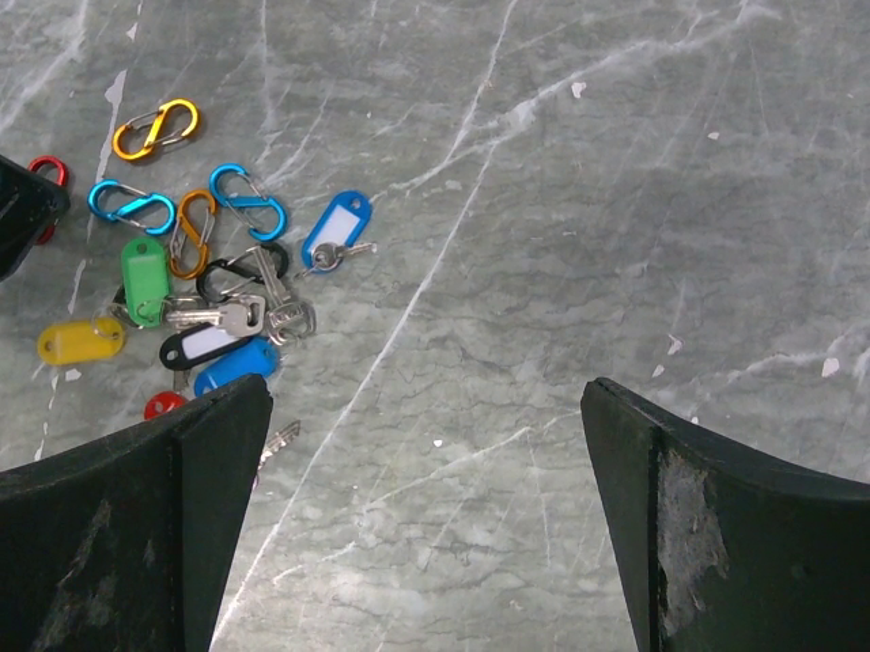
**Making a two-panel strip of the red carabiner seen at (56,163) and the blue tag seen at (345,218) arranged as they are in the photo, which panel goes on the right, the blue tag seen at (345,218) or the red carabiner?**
the blue tag

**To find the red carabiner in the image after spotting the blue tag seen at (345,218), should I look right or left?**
left

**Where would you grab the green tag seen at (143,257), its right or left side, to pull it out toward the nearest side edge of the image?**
left

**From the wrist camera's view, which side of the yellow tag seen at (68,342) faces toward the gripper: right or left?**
right

